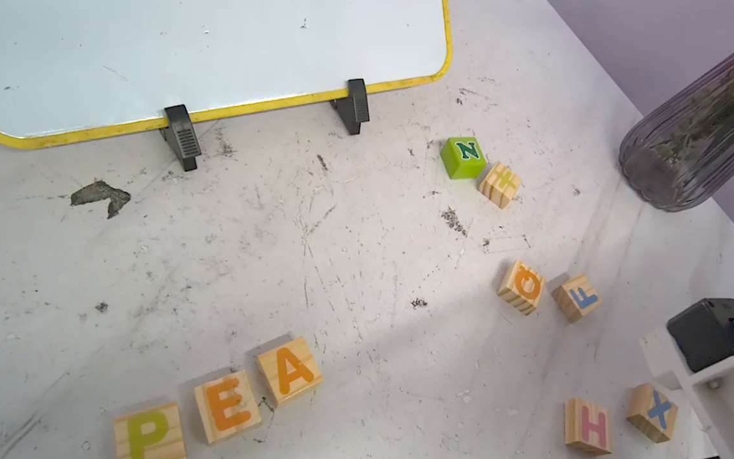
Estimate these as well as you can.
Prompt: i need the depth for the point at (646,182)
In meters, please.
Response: ~0.454 m

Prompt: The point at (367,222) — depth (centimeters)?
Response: ~34.3 cm

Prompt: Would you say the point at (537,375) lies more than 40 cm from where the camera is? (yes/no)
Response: No

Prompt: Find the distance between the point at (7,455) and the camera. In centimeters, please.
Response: ~20.9 cm

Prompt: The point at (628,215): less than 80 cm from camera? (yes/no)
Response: Yes

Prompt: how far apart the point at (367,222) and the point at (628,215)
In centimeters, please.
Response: ~28.9 cm

